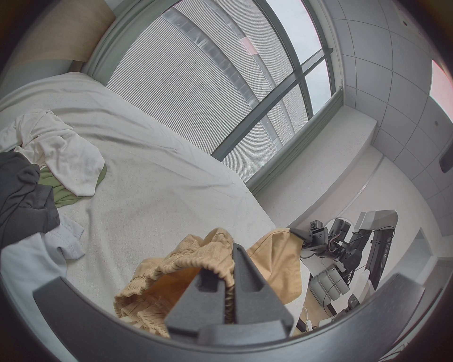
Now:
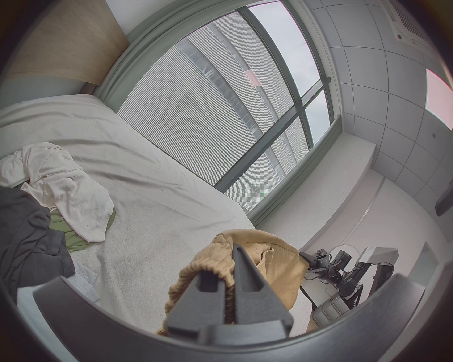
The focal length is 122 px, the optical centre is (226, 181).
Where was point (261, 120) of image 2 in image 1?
[258, 89]
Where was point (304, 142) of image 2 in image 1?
[303, 111]
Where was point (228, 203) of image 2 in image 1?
[225, 171]
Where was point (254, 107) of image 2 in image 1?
[250, 73]
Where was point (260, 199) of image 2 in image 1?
[258, 169]
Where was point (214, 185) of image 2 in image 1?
[210, 154]
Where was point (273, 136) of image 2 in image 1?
[270, 104]
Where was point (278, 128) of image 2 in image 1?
[275, 96]
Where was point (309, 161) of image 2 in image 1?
[307, 131]
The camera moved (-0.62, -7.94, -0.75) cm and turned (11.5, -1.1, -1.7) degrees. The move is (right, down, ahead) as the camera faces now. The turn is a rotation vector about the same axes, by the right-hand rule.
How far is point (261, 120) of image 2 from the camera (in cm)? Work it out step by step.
Same point in image 1: (258, 89)
Lens distortion: too large to triangulate
Depth by eye ≈ 137.5 cm
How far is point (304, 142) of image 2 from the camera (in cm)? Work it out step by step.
Same point in image 1: (303, 111)
Lens distortion: too large to triangulate
Depth by eye ≈ 179.7 cm
